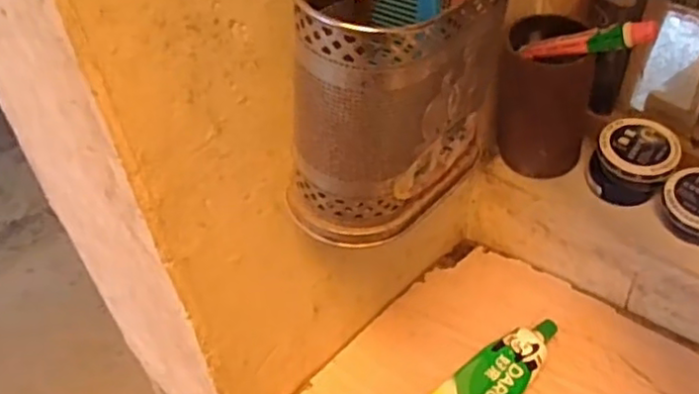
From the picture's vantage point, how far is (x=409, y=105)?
36.1 centimetres

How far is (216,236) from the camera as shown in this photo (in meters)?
0.44

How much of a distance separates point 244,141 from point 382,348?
0.988 ft

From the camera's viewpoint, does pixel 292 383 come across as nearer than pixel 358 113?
No

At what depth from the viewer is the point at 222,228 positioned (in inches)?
17.37

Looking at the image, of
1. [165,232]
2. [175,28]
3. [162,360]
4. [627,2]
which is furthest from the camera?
[162,360]

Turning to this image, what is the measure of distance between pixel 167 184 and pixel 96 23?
104mm

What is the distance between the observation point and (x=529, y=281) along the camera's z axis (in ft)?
2.25

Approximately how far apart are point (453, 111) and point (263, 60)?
118 millimetres

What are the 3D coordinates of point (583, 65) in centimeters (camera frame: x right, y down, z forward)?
(20.5, -11.4, 56.3)

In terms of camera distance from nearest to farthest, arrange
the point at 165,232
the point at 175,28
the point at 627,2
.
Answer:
the point at 175,28 < the point at 165,232 < the point at 627,2

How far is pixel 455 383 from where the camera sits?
0.58 meters

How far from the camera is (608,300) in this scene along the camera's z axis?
65.4 cm

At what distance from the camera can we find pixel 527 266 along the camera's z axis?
0.70 metres

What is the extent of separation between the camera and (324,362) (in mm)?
631

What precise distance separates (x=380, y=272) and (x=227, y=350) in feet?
0.63

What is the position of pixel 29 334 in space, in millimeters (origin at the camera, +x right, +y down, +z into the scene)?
(-759, 325, 1664)

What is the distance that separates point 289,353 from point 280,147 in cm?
20.9

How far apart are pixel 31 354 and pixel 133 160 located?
1.47 m

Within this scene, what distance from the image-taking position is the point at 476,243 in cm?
74.4

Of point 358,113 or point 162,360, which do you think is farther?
point 162,360

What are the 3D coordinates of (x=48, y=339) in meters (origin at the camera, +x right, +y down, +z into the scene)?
(-0.706, 0.334, 1.645)

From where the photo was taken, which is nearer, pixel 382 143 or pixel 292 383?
pixel 382 143
